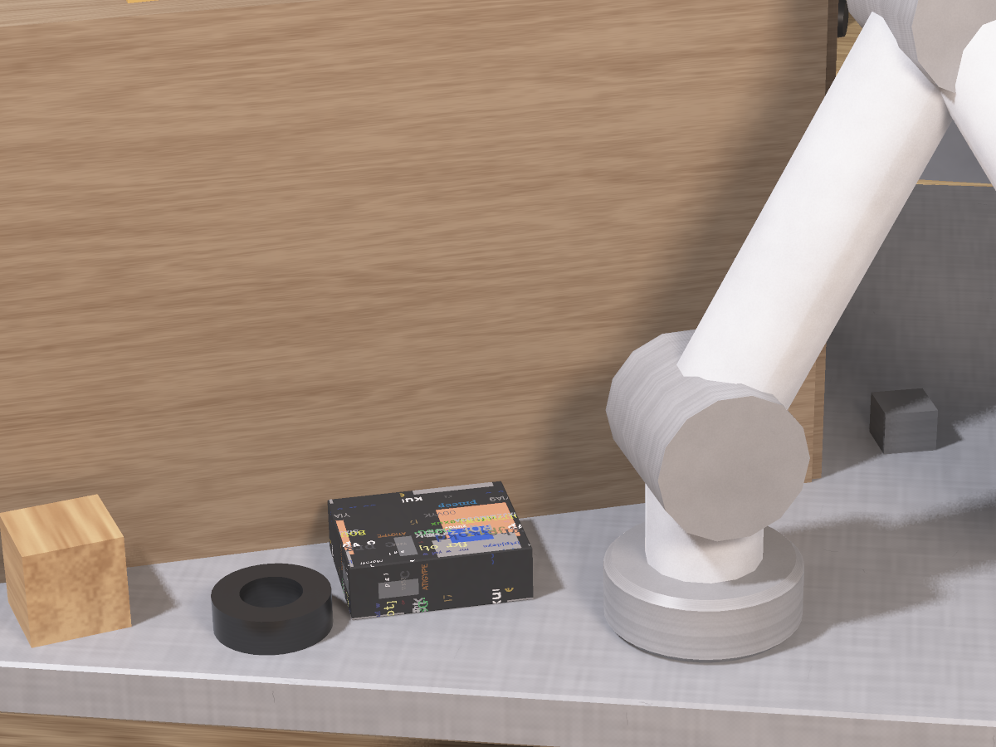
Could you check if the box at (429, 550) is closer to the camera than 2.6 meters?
yes
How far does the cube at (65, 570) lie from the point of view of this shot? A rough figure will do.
Depth: 1.3 meters.
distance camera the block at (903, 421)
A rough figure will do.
Estimated at 1.5 meters.
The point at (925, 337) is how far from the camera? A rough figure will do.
1.6 meters from the camera.
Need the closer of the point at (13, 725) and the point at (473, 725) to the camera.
The point at (473, 725) is closest.
